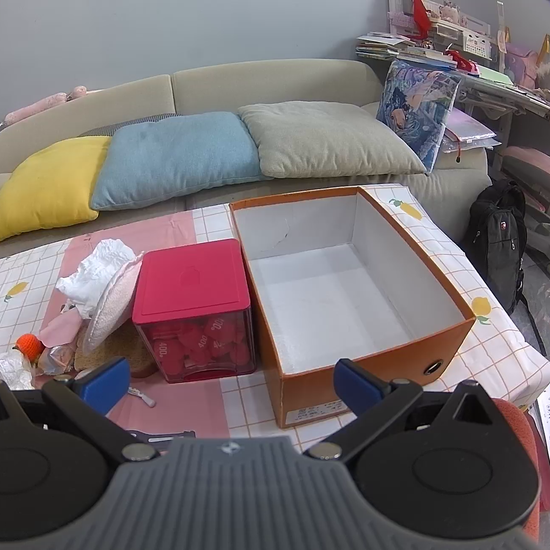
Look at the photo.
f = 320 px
**Question:** What would you say the width of the red-lidded container is? Round it.
**Answer:** 5 in

**Question:** Give me the longest visible dimension of the red-lidded container. Round it.
**Answer:** 6 in

**Question:** I want to know how far the box at x=342, y=283 is from the camera. Round it.
**Answer:** 18 in

